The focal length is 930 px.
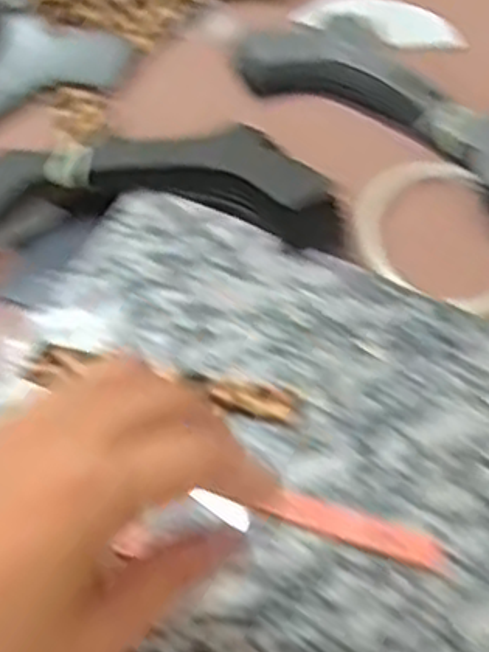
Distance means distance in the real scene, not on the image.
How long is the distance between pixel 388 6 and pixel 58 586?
436 millimetres

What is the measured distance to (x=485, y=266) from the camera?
1.525 feet

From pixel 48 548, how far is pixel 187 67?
354mm

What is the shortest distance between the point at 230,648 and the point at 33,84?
0.323 m

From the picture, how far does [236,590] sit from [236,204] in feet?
0.625

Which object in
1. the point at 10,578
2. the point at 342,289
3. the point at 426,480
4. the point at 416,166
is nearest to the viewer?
the point at 10,578

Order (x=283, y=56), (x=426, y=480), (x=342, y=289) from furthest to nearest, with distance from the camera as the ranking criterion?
(x=283, y=56) > (x=342, y=289) > (x=426, y=480)

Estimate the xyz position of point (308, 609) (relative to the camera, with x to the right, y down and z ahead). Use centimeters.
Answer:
(2.3, 10.2, 36.9)

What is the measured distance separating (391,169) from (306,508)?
195 millimetres

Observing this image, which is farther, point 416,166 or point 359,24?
point 359,24

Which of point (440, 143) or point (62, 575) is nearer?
point (62, 575)

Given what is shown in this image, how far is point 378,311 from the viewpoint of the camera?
441 mm

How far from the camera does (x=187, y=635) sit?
14.34 inches

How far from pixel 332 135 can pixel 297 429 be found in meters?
0.179

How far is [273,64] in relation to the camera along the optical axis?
54.0cm

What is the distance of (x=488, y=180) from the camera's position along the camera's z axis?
0.474 metres

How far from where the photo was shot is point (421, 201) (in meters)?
0.483

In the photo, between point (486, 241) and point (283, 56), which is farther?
point (283, 56)

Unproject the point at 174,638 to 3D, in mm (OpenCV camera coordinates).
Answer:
(-26, 112, 365)

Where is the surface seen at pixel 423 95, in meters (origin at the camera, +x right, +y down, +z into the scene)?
(0.101, -0.129, 0.516)

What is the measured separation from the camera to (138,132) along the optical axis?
51.3 centimetres

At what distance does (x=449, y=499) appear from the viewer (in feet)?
1.298

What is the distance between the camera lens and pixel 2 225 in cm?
46.2
